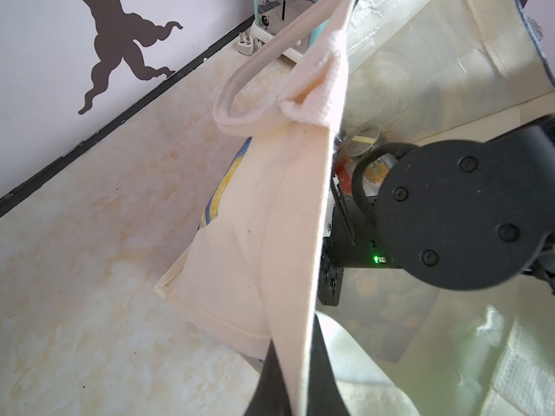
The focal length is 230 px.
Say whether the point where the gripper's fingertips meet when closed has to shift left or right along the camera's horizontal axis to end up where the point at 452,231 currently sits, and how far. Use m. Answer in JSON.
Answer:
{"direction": "right", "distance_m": 0.067}

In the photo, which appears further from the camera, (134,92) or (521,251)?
(134,92)

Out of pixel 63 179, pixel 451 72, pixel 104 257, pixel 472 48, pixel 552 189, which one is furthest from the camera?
pixel 63 179

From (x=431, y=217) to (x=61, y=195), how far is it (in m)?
0.51

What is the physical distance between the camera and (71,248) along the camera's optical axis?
371 mm

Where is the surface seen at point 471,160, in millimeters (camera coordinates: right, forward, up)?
(81, 92, 19)

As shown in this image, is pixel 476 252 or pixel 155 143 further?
pixel 155 143

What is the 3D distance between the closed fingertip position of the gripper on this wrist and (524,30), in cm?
27.9

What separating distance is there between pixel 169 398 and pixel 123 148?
1.232ft

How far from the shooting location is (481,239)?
3.43 inches

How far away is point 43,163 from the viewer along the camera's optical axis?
419mm

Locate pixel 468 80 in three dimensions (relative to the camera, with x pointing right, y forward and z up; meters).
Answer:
(0.195, 0.221, 0.122)

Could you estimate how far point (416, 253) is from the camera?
9.9 cm

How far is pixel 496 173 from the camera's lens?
8.7cm

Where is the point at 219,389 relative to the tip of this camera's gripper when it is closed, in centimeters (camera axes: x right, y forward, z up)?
(-8.2, 22.8, -18.0)

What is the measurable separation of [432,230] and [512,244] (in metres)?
0.03

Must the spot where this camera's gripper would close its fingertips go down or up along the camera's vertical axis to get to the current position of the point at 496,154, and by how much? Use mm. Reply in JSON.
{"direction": "up", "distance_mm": 67}

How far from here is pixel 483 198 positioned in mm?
88

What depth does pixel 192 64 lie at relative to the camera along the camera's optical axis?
1.733ft

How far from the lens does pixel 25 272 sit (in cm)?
35.6

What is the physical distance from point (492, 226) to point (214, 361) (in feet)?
1.17

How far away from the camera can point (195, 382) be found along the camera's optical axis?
0.33m

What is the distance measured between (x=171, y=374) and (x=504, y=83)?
0.50 meters

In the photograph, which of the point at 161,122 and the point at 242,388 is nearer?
the point at 242,388

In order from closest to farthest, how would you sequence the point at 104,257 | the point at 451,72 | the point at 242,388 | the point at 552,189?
the point at 552,189, the point at 451,72, the point at 242,388, the point at 104,257

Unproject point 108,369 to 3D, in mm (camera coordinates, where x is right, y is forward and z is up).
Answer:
(-220, 325, -197)

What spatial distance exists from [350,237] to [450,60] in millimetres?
197
